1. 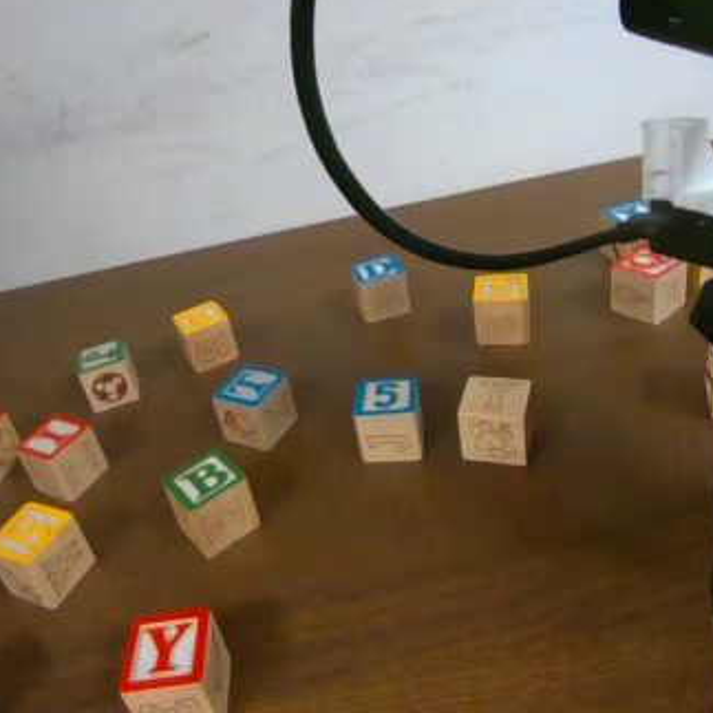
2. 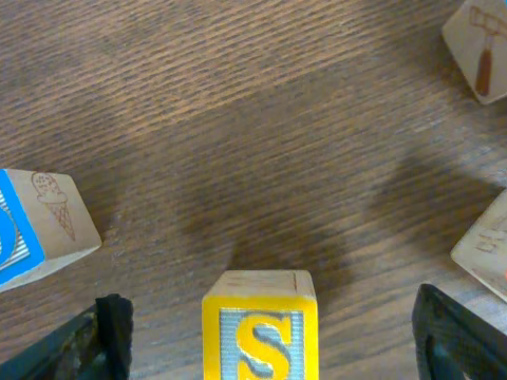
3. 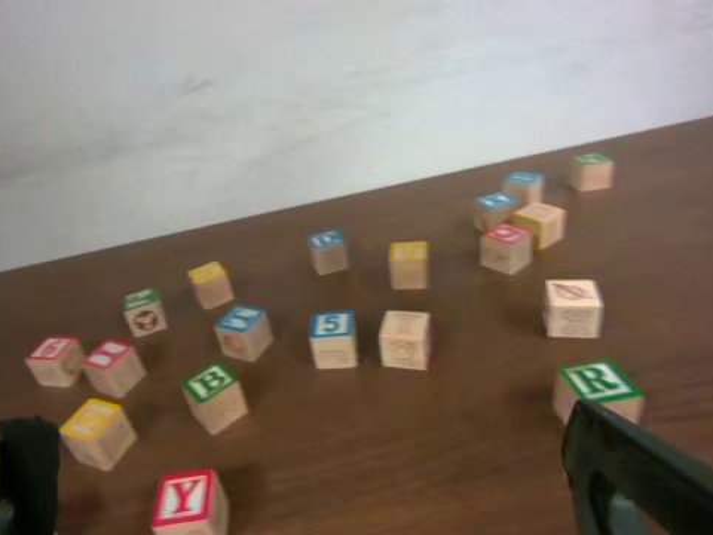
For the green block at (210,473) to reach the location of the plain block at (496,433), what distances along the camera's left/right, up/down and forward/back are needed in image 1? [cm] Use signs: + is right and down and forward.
(13.0, -1.8, 0.3)
